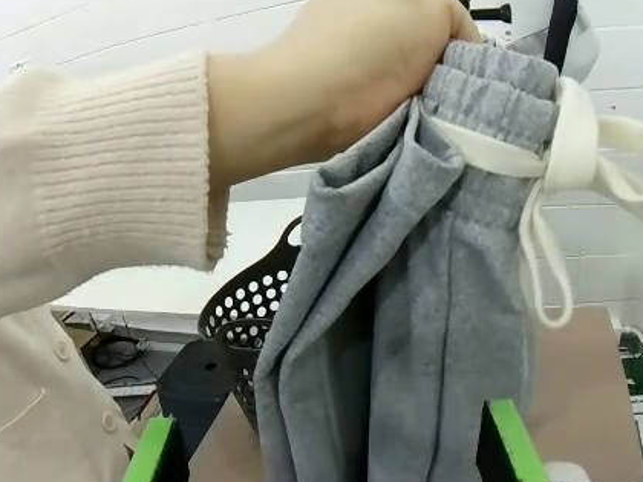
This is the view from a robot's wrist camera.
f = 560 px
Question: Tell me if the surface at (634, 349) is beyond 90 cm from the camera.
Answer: yes

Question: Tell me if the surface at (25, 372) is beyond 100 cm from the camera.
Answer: no

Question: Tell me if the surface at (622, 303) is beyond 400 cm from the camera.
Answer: no

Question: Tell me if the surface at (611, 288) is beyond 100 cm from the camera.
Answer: yes

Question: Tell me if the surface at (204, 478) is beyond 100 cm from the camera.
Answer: no

